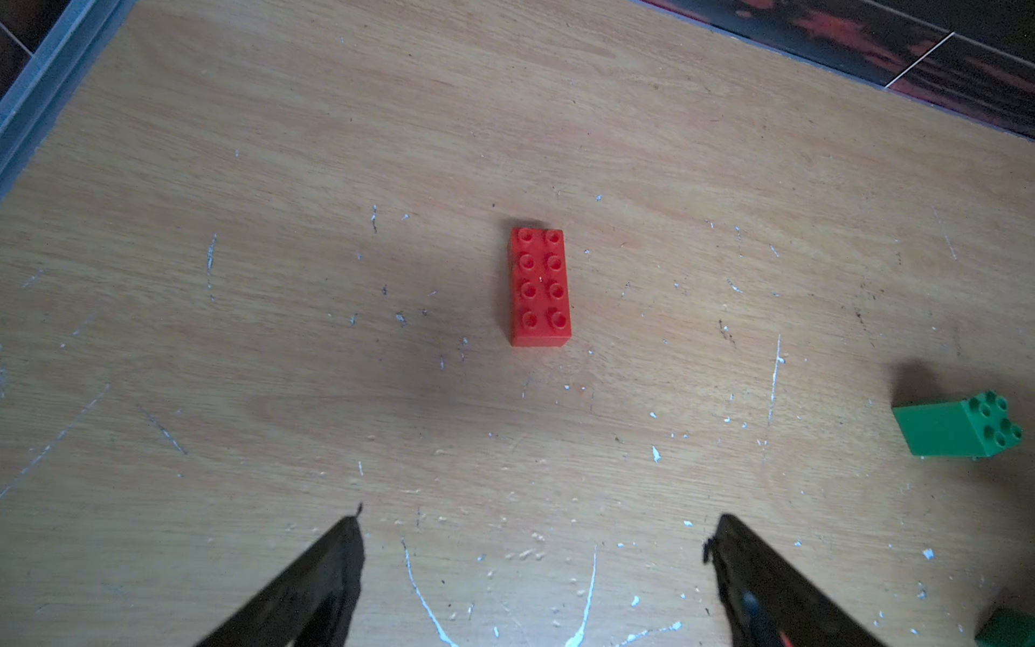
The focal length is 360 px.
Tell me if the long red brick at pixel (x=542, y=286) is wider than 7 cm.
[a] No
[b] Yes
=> a
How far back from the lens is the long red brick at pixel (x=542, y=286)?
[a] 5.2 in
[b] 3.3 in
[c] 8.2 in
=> c
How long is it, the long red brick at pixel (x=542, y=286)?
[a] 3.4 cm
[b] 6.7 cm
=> b
